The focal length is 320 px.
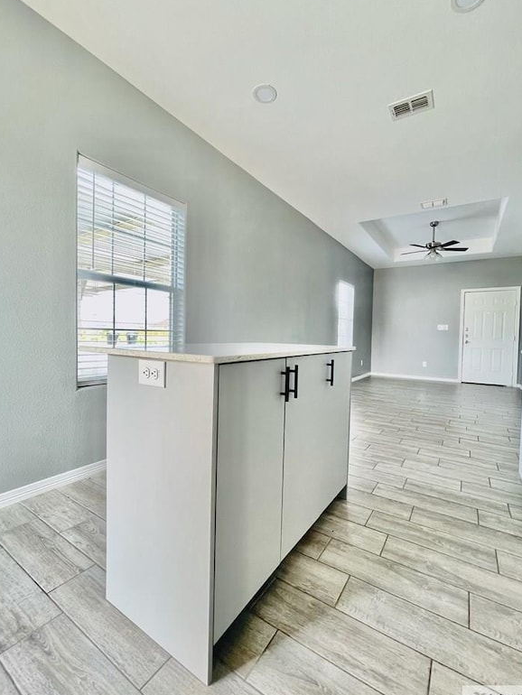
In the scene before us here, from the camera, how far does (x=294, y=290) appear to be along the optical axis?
4.69m

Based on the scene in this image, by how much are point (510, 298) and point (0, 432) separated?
8516mm

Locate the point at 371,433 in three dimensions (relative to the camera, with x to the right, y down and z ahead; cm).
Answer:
(115, 90, 333)

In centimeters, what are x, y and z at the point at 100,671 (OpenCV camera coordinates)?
(-47, 96, 96)

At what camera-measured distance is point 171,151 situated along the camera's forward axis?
2727mm

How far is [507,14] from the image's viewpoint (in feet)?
5.71

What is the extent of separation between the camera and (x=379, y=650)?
1043 mm

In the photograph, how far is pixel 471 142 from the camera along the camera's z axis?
287 cm

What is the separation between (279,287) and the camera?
170 inches

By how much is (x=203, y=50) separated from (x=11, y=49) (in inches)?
43.8

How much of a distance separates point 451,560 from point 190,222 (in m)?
3.00

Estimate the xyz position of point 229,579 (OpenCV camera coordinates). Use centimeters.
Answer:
(-10, 73, 102)

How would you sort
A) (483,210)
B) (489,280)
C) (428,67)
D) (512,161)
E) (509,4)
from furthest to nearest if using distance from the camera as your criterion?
(489,280)
(483,210)
(512,161)
(428,67)
(509,4)

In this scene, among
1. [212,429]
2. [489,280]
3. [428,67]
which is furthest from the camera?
[489,280]

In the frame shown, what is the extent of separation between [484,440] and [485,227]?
4682 millimetres

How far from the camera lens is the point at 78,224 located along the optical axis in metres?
2.14

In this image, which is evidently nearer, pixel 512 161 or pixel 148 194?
pixel 148 194

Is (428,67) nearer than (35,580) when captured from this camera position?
No

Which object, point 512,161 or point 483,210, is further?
point 483,210

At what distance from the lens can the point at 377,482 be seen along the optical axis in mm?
2259

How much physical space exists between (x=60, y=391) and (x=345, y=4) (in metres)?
2.86

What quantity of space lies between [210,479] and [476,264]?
8.24 metres

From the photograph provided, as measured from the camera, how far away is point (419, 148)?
301 centimetres
